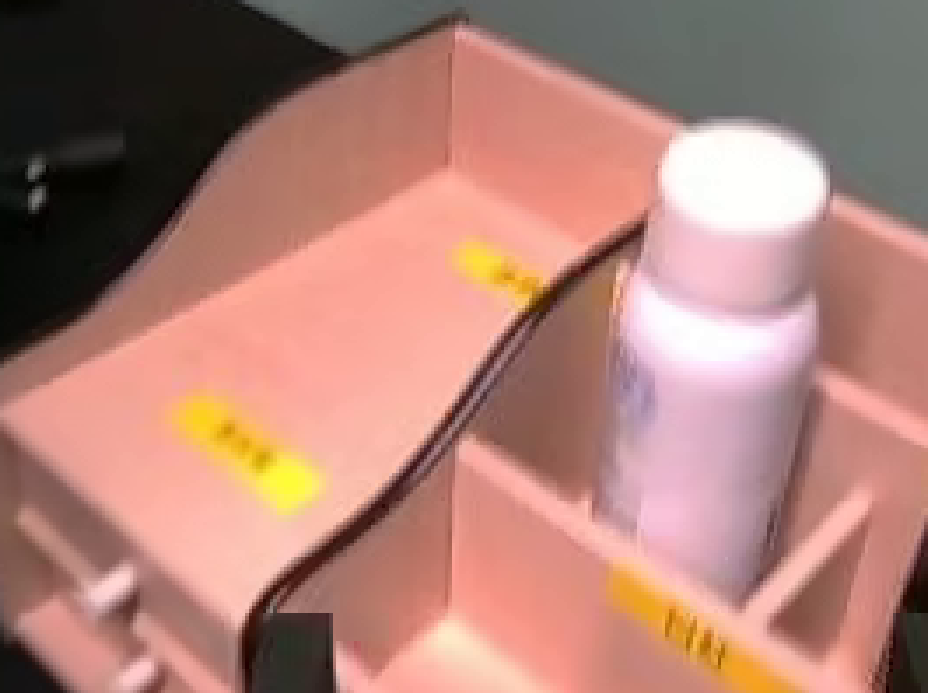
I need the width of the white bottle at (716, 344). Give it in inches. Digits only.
1.6
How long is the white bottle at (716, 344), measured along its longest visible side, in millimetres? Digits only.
102
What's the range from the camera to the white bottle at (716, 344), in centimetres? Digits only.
27.9
